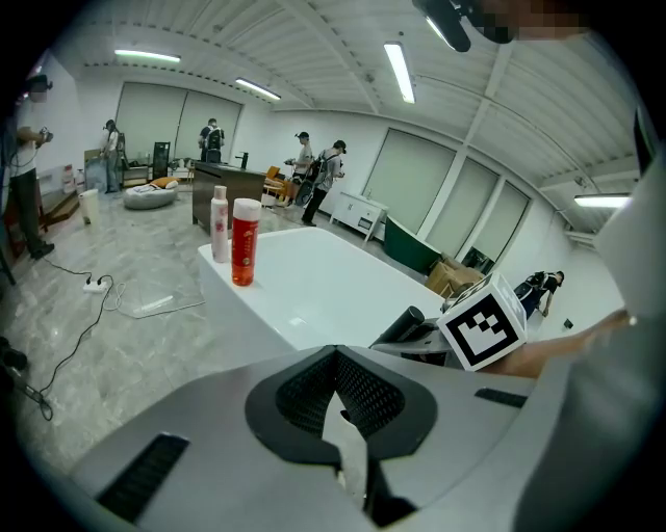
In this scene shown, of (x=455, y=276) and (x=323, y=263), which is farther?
(x=455, y=276)

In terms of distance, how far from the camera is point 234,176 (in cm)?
111.0

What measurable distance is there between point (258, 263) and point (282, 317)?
42.2cm

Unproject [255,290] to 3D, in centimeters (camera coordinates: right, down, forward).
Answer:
(-19.2, 5.6, 36.3)

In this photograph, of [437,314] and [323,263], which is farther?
[323,263]

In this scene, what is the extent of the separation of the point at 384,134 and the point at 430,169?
1.265m

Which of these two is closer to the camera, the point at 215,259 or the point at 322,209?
the point at 215,259

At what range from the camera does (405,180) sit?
2.959 meters

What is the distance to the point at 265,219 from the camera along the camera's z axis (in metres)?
2.450

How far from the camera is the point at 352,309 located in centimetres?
95.7

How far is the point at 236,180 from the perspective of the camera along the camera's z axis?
3.778ft

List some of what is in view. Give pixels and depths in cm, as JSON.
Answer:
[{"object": "white bottle", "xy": [220, 224], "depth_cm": 35.2}, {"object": "red bottle", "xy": [245, 241], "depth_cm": 30.5}]

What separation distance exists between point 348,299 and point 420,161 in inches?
134.91

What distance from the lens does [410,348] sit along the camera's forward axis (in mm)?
172

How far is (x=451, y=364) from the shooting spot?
123 millimetres

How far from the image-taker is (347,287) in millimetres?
961

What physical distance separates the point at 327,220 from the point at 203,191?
2.680m

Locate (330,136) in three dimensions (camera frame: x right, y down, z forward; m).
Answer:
(-0.078, -3.300, 3.286)
